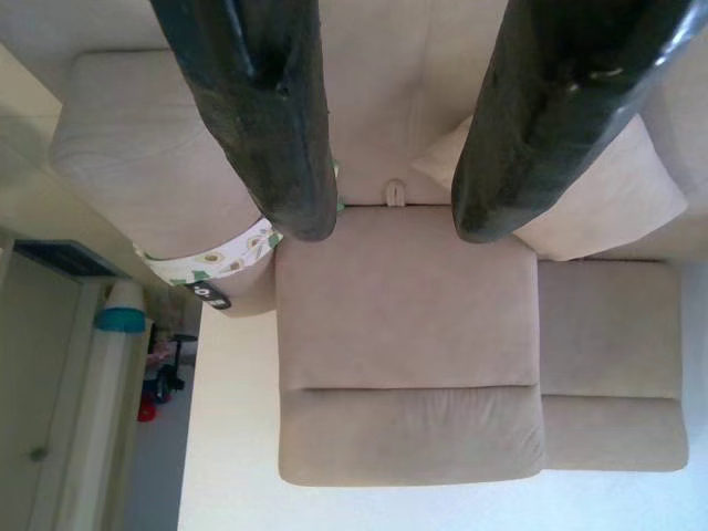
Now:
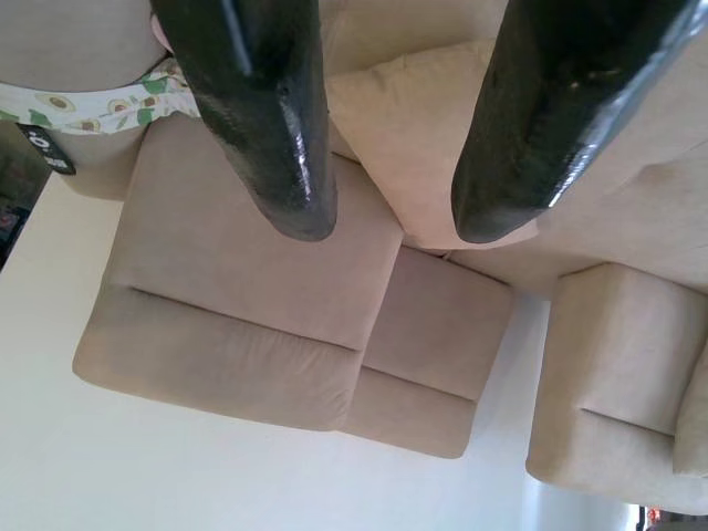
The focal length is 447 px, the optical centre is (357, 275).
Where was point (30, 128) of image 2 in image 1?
[195, 285]
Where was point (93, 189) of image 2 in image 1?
[245, 312]
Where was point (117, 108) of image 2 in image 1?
[253, 243]
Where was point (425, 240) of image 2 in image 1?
[561, 254]
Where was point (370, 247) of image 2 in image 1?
[508, 280]
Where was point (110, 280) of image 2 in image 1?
[285, 389]
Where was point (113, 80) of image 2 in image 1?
[246, 223]
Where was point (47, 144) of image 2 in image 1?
[207, 291]
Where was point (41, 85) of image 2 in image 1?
[197, 250]
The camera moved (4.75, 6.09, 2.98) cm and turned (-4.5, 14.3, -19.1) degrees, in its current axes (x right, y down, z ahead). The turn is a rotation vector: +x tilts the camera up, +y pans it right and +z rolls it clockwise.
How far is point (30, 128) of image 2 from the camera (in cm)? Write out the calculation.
Match in image 1: (195, 285)
Lens distortion: small
Without the rotation = (195, 285) rotated by (4.5, -14.3, 19.1) degrees = (67, 168)
Parallax in y = 168 - 128 = 40 px
Pixels from centre = 168 - 275 = -107 px
Depth = (focal length · move down - pixels from centre · move ahead) / parallax = (447 · 6.09 - (-107) · 2.98) / 40 = (2722.23 - (-318.86)) / 40 = 3041.09 / 40 = 76.0 cm
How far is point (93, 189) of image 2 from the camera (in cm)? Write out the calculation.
Match in image 1: (245, 312)
Lens distortion: small
Without the rotation = (245, 312) rotated by (4.5, -14.3, 19.1) degrees = (117, 217)
Parallax in y = 217 - 189 = 28 px
Pixels from centre = 217 - 275 = -58 px
Depth = (focal length · move down - pixels from centre · move ahead) / parallax = (447 · 6.09 - (-58) · 2.98) / 28 = (2722.23 - (-172.84)) / 28 = 2895.07 / 28 = 103.4 cm
